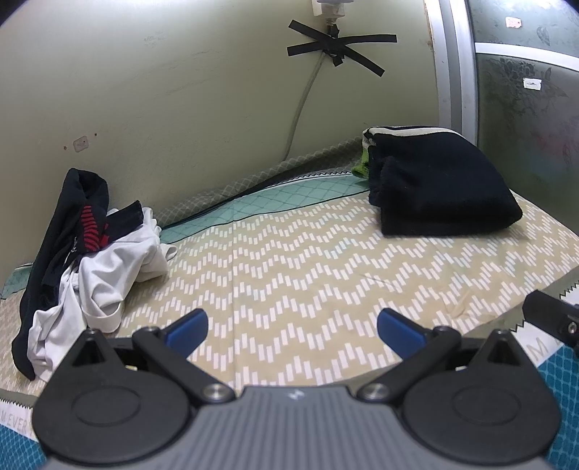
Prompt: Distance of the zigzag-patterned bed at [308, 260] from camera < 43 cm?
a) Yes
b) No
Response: a)

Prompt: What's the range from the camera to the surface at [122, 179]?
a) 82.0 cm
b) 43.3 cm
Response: b)

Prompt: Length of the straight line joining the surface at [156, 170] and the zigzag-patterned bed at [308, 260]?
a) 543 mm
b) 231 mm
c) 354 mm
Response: c)

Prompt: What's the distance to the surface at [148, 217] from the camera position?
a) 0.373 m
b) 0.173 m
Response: a)

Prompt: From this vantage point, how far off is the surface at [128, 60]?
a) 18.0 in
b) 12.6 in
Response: b)

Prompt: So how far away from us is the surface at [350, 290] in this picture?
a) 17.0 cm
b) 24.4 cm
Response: b)

